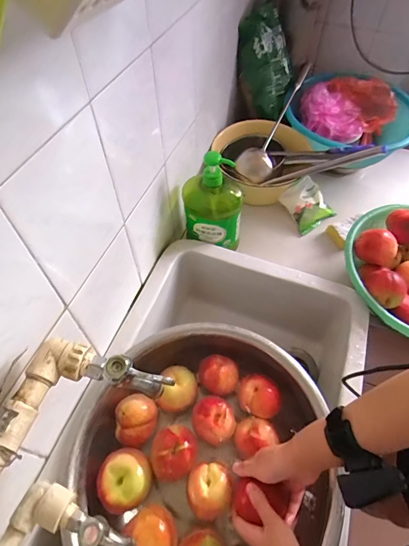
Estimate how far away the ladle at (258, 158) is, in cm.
87.7
